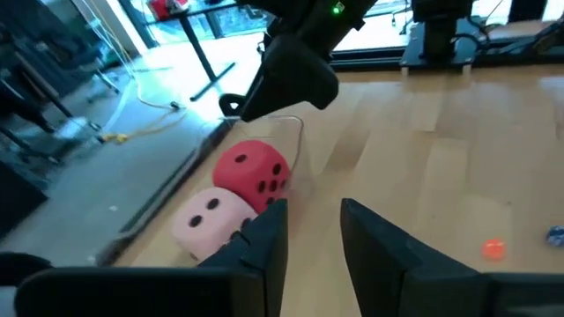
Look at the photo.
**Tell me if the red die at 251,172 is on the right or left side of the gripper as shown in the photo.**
Left

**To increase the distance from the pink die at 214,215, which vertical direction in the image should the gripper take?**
Up

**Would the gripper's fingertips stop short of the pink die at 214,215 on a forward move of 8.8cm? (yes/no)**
Yes

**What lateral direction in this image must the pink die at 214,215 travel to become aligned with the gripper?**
Right

